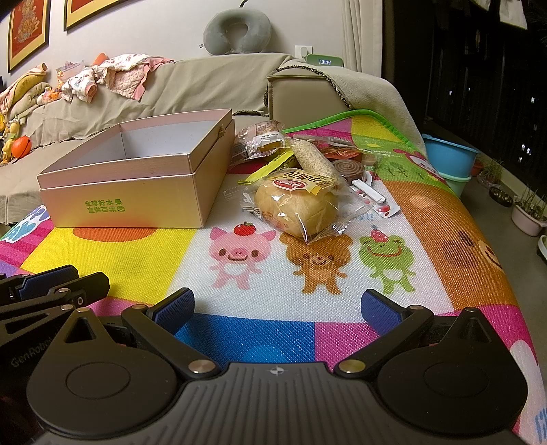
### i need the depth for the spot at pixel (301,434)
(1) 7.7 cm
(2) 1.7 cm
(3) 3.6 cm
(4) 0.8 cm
(3) 3.6 cm

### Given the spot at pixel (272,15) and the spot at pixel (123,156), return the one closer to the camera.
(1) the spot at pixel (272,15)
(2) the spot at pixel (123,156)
(2) the spot at pixel (123,156)

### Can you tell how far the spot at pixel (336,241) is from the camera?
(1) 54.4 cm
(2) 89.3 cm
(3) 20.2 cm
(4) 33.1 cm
(3) 20.2 cm

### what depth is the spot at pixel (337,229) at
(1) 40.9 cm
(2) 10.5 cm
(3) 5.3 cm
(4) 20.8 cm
(4) 20.8 cm

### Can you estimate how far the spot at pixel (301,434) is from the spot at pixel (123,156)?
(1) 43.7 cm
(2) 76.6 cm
(1) 43.7 cm

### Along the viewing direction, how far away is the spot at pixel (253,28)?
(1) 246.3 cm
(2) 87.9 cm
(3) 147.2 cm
(2) 87.9 cm

